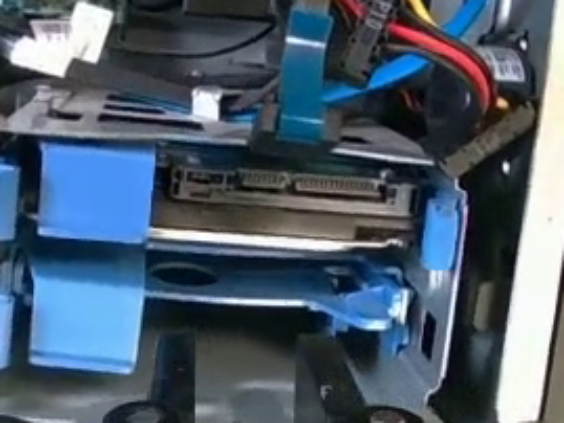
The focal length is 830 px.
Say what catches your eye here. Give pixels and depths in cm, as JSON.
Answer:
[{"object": "disk", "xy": [298, 187], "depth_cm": 20.4}]

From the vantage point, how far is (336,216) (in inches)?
8.15

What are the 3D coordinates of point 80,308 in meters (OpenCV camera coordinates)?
(-0.049, 0.024, 0.199)

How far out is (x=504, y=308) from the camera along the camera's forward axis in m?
0.203

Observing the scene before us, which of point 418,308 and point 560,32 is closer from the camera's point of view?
point 560,32

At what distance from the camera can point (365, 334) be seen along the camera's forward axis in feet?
0.820

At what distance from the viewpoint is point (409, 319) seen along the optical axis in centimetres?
23.9

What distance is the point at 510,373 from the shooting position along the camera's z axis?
20.4 centimetres

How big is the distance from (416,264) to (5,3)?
0.189 m

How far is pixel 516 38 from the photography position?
22.3cm

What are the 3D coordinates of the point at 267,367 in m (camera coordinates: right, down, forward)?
(-0.005, 0.046, 0.251)

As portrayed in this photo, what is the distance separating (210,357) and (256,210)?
0.214ft

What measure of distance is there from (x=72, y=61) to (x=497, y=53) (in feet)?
0.420

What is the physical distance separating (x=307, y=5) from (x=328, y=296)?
0.104 meters

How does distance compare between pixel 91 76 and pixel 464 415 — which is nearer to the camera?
pixel 464 415

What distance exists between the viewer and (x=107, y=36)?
263mm

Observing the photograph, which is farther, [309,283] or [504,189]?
[309,283]

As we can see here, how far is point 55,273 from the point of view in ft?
0.655
